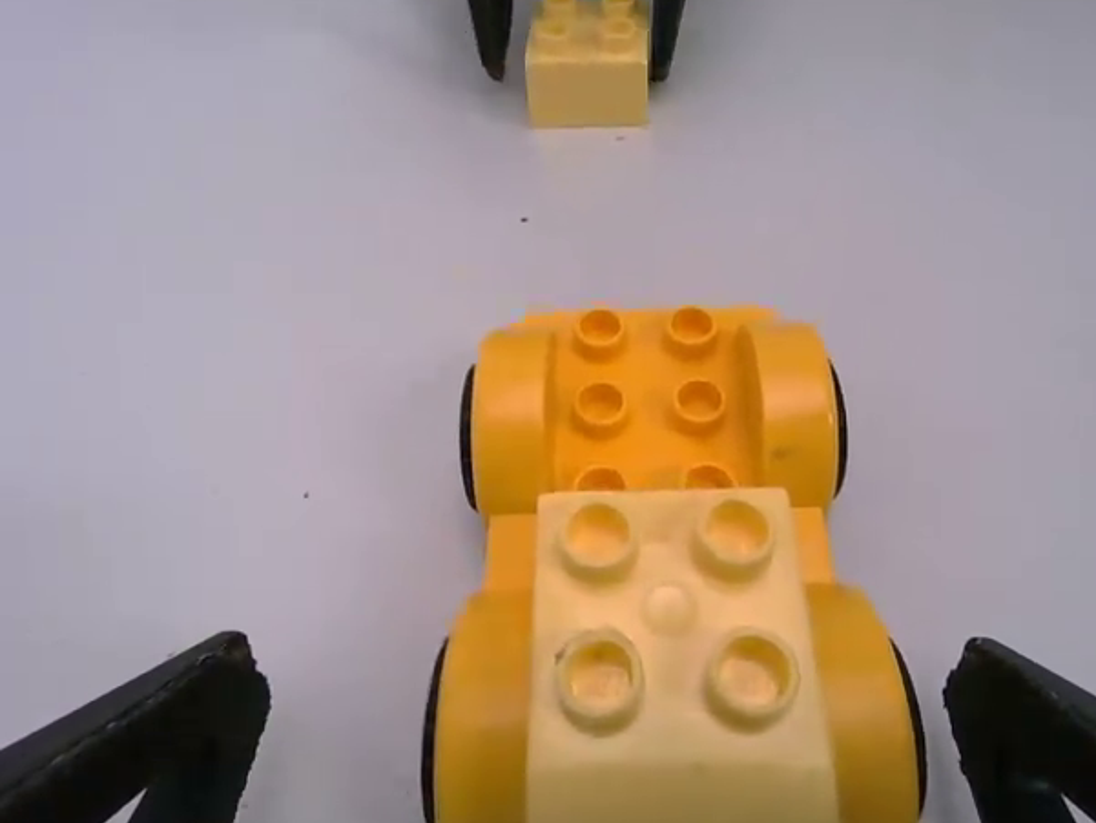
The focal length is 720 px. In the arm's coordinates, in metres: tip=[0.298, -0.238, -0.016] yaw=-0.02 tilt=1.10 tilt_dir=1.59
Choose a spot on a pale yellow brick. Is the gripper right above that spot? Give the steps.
Pale yellow brick: pixel (677, 756)
Spot straight below the gripper: (602, 676)
Offset right in the picture ≈ 0.009 m
Offset up in the picture ≈ -0.014 m
Picture right, in the arm's axes = (cos(yaw), sin(yaw)) = (cos(-0.02), sin(-0.02)) = (1.000, -0.020)
Picture up, in the arm's axes = (-sin(yaw), cos(yaw)) = (0.020, 1.000)
Move = offset right × picture right + offset up × picture up = 0.009 × (1.000, -0.020) + (-0.014) × (0.020, 1.000) = (0.009, -0.014) m
Goal = tip + move = (0.298, -0.238) + (0.009, -0.014) = (0.307, -0.252) m
Length of the move = √(0.009² + (-0.014)²) = 0.017 m
Lined up (within 0.02 m)? 0.017 < 0.02, so yes
